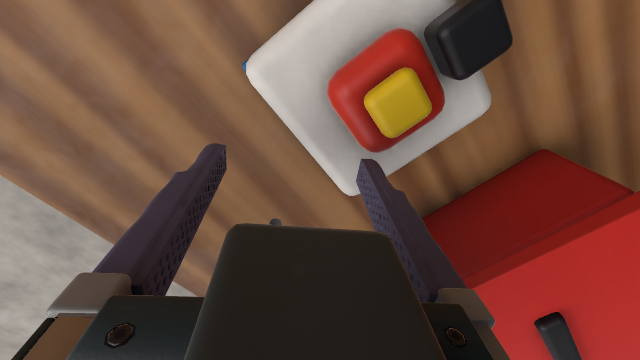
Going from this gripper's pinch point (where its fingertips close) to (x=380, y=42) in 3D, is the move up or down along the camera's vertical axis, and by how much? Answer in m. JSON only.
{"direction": "up", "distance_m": 0.064}

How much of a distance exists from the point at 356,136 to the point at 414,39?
0.06m

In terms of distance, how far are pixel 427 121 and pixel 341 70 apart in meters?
0.06

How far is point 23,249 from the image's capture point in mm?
1283

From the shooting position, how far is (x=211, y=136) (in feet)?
0.80

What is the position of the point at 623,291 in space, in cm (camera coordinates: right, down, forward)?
(26.9, 9.9, 24.0)

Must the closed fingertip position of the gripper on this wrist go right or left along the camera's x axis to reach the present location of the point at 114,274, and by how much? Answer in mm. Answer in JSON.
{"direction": "left", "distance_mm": 37}

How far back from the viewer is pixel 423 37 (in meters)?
0.16

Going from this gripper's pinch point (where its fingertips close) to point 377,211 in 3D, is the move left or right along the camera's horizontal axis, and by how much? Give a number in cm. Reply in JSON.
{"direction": "right", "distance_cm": 4.4}

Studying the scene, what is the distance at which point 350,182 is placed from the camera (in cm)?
20.9

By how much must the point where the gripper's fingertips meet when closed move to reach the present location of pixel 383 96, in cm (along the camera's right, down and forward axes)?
(4.8, -3.2, -3.0)

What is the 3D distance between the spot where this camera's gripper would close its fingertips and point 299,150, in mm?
91

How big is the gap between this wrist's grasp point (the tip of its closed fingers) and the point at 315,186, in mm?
112

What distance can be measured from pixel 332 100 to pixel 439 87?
0.06 metres

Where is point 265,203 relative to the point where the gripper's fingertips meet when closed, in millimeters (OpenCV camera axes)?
(-41, 34, 115)

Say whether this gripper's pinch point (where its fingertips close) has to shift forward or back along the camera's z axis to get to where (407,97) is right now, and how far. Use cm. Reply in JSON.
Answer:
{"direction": "back", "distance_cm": 2.9}

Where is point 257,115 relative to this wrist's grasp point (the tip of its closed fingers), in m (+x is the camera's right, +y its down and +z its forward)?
(-0.039, -0.046, 0.069)

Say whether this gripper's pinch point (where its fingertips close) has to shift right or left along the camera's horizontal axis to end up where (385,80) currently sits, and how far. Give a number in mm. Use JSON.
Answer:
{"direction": "right", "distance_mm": 50}

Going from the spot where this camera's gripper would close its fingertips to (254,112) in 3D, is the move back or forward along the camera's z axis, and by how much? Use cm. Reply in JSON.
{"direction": "forward", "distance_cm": 6.8}

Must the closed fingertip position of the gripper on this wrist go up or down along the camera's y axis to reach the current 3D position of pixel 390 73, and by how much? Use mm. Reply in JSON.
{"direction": "up", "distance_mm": 47}
